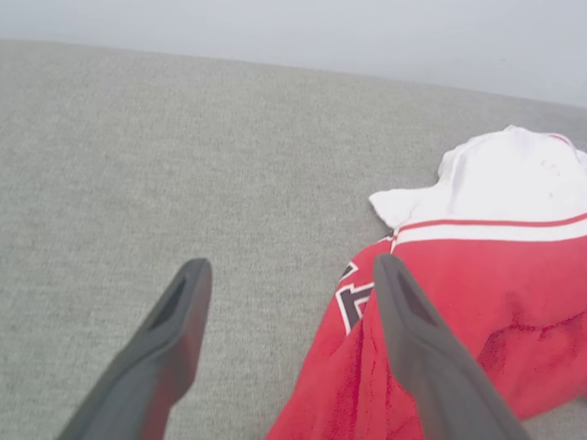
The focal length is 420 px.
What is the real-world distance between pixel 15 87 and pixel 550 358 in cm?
43.4

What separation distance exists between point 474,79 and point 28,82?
0.60 meters

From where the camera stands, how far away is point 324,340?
0.21 metres

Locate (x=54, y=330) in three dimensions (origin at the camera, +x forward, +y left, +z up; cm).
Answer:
(20.9, 11.9, -5.5)

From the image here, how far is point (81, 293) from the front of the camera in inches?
8.81

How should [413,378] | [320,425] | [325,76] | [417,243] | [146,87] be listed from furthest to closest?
[325,76], [146,87], [417,243], [320,425], [413,378]

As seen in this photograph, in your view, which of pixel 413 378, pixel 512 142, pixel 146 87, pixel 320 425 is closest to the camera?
pixel 413 378

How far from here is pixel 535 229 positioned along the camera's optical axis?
0.24 meters

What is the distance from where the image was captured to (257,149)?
325mm

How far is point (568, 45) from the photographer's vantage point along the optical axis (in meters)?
0.62

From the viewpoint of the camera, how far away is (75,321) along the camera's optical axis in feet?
0.70

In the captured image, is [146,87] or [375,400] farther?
[146,87]

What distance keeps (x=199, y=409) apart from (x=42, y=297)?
103 millimetres

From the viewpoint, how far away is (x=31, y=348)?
7.96 inches

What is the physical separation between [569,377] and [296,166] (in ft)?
0.71

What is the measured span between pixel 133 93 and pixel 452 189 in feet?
0.90

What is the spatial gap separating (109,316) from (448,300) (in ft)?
0.57

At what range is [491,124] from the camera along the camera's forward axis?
1.341 feet

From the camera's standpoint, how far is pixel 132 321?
21.7cm

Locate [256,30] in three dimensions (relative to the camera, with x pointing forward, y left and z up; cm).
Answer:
(59.7, 5.2, 26.6)

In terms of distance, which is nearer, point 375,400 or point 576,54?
point 375,400

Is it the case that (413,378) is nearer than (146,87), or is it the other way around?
(413,378)

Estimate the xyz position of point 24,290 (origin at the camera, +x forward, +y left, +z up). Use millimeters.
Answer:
(222, 142, -37)
